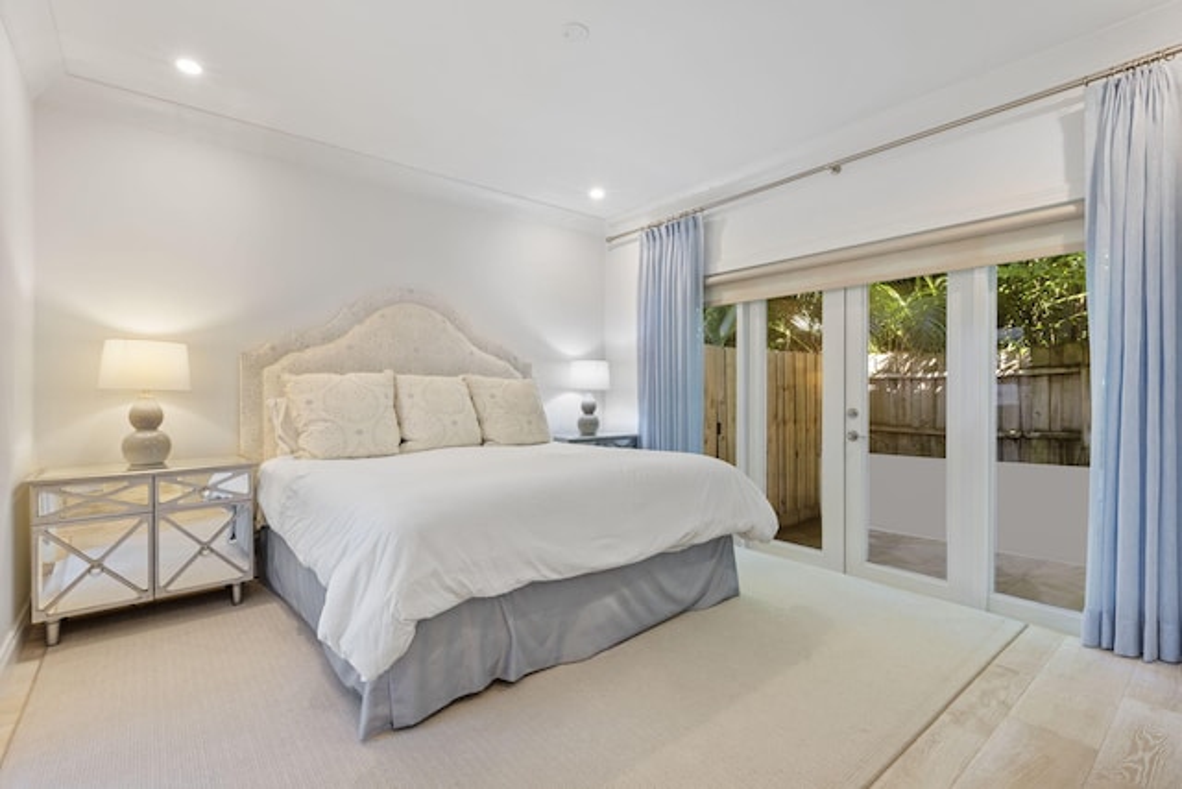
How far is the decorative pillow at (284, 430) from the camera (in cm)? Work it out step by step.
Endpoints: (277, 397), (288, 455)
Real span: about 32.5 cm
Span in the image = sqrt((288 - 277)^2 + (455 - 397)^2) = 59 px
Focal length: about 580 px
Depth = focal length * real span / span in the image = 580 * 32.5 / 59 = 319.5 cm
